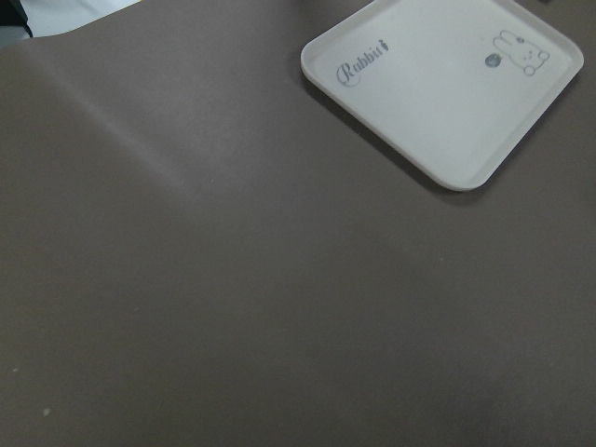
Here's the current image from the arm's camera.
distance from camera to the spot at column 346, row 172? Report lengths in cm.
roughly 39.0 cm
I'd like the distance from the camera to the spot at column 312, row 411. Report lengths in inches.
roughly 11.7 in
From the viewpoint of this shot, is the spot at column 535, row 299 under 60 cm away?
yes
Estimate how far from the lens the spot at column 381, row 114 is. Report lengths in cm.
roughly 42.7 cm
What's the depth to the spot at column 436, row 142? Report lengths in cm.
roughly 42.3 cm
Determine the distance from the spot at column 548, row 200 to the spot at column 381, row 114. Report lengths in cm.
roughly 18.2 cm
